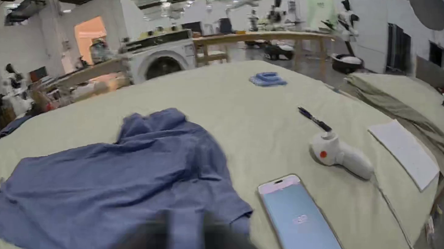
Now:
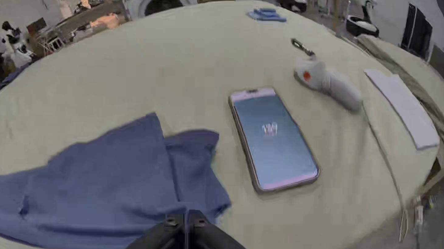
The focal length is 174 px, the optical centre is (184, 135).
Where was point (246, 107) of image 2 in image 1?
[276, 200]
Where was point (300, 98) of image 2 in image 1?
[320, 180]
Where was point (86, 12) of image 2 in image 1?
[88, 69]
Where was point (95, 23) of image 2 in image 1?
[96, 80]
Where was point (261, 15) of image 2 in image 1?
[264, 80]
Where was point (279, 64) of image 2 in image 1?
[294, 142]
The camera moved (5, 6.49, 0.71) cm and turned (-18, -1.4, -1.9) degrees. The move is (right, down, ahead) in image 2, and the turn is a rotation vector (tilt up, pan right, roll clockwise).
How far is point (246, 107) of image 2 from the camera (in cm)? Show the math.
Same point in image 1: (276, 200)
Lens distortion: too large to triangulate
Depth ~ 22.2 cm
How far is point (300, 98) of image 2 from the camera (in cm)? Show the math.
Same point in image 1: (320, 180)
Lens distortion: too large to triangulate
Depth ~ 22.2 cm
